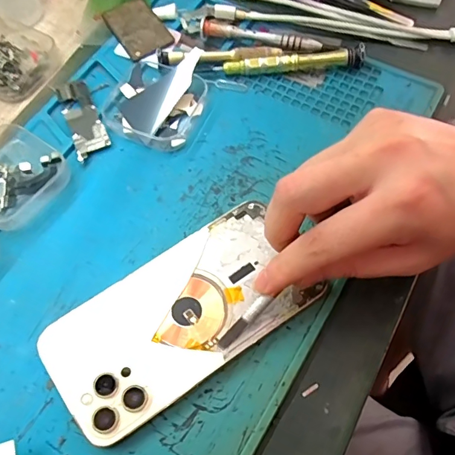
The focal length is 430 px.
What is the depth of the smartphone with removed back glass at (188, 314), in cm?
24.8
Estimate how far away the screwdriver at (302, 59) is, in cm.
32.2
